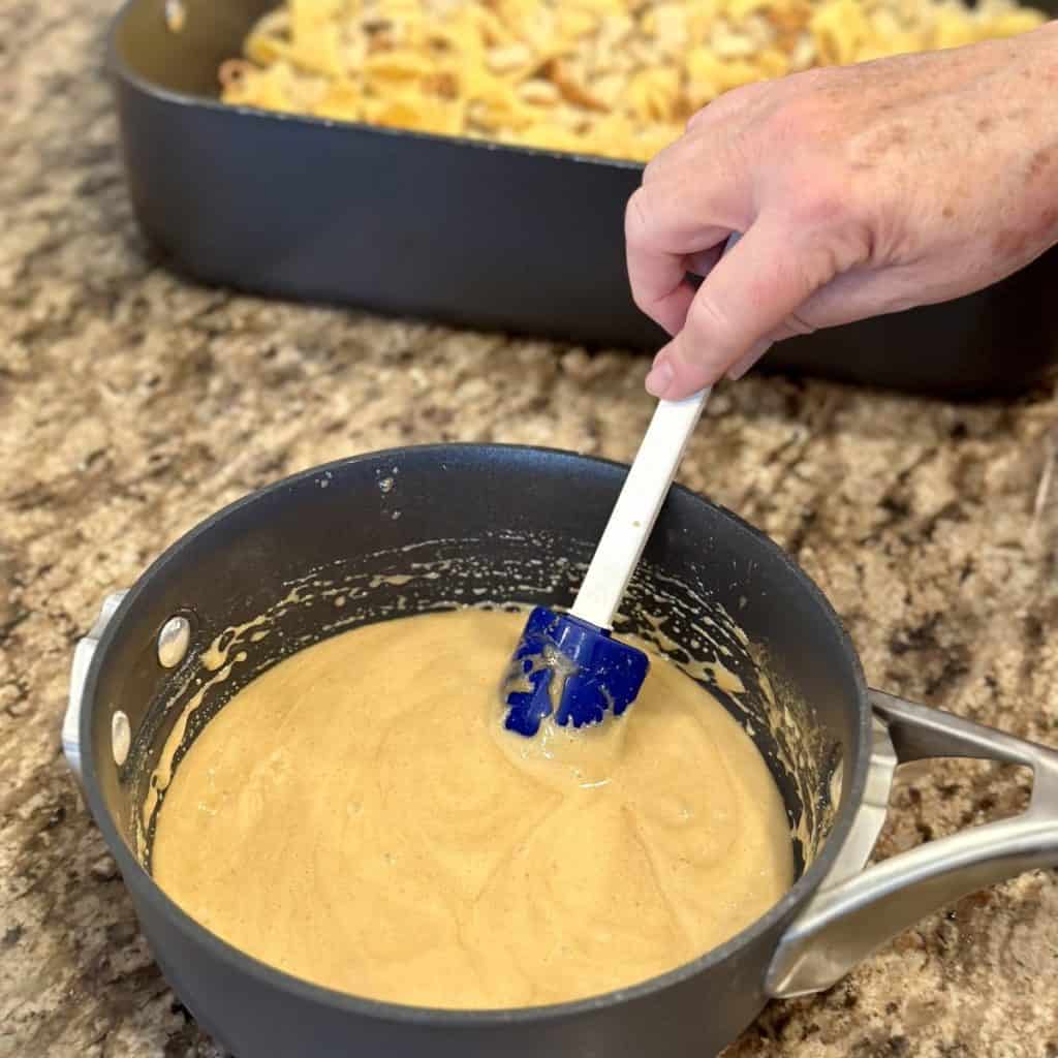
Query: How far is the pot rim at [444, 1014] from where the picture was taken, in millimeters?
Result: It's about 472 mm away.
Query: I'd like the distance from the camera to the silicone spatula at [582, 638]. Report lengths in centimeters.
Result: The camera is 60.7 cm from the silicone spatula at [582, 638].
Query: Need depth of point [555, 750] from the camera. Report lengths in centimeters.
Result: Point [555, 750] sits about 62.5 cm away.
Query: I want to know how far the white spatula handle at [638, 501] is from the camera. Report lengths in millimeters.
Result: About 596 mm from the camera.
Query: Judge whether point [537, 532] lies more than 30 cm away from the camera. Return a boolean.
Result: True
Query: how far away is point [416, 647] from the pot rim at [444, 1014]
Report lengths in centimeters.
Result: About 20.8 cm, straight-line.
